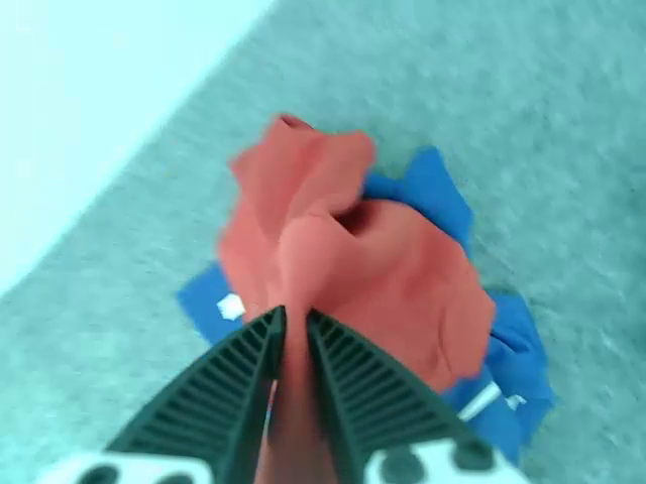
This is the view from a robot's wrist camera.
camera range to point 357,431 (centimetres) = 8.4
range to point 434,105 (centimetres) = 32.1
camera range to point 18,353 (centimetres) = 36.1
point 343,365 vs point 107,93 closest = point 343,365
point 343,365 to point 357,431 straight line (centimetres) = 2.3
depth of point 305,395 (centimetres) = 12.2
spatial distance point 305,395 to point 18,353 (centimetres) = 33.4
measured distance point 491,122 to point 107,93 (centimetres) = 29.2
